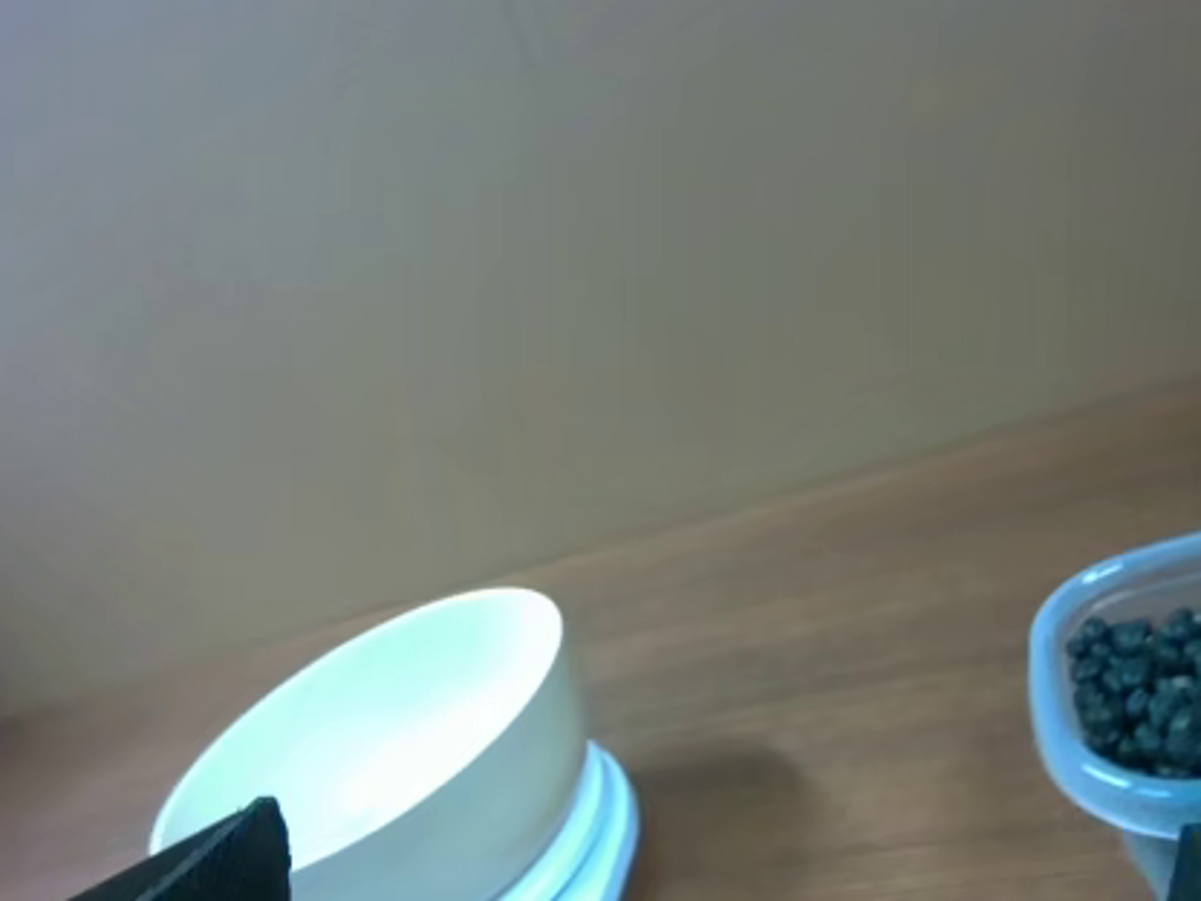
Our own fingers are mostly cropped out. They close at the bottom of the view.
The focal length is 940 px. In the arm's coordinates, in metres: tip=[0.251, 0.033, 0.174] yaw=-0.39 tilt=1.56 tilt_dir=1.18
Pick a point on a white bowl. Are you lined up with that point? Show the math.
White bowl: at (382, 752)
Going straight down, the gripper lands: below the picture
Error right in the picture ~ -0.229 m
Error up in the picture ~ 0.268 m
Picture right, in the arm's axes = (cos(yaw), sin(yaw)) = (cos(-0.39), sin(-0.39)) = (0.925, -0.380)
Picture up, in the arm's axes = (-sin(yaw), cos(yaw)) = (0.380, 0.925)
Move = error right * picture right + error up * picture up = -0.229 * (0.925, -0.380) + 0.268 * (0.380, 0.925) = (-0.110, 0.335) m
Target = tip + move = (0.251, 0.033) + (-0.110, 0.335) = (0.141, 0.368) m
Distance to move = sqrt((-0.110)**2 + 0.335**2) = 0.353 m
Lined up (within 0.02 m)? 0.353 >= 0.02, so no
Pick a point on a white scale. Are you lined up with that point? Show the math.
White scale: at (575, 882)
Going straight down, the gripper lands: below the picture
Error right in the picture ~ -0.132 m
Error up in the picture ~ 0.186 m
Picture right, in the arm's axes = (cos(yaw), sin(yaw)) = (cos(-0.39), sin(-0.39)) = (0.925, -0.380)
Picture up, in the arm's axes = (-sin(yaw), cos(yaw)) = (0.380, 0.925)
Move = error right * picture right + error up * picture up = -0.132 * (0.925, -0.380) + 0.186 * (0.380, 0.925) = (-0.051, 0.222) m
Target = tip + move = (0.251, 0.033) + (-0.051, 0.222) = (0.200, 0.255) m
Distance to move = sqrt((-0.051)**2 + 0.222**2) = 0.228 m
Lined up (within 0.02 m)? 0.228 >= 0.02, so no
